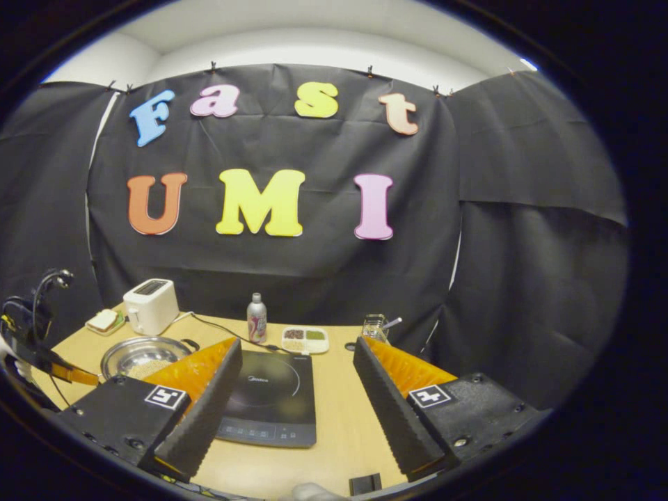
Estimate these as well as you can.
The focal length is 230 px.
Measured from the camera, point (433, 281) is 90.8 centimetres away.
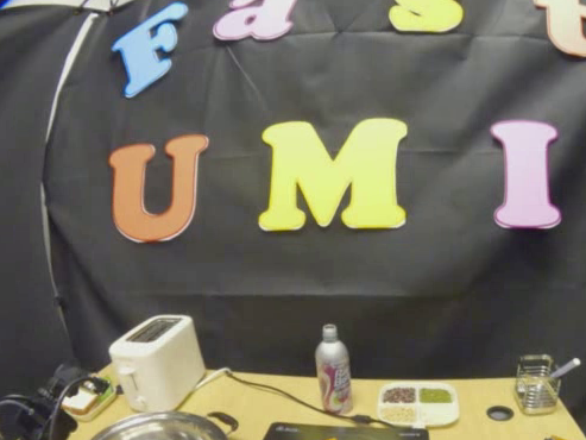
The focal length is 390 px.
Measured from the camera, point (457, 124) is 82.3 centimetres away.
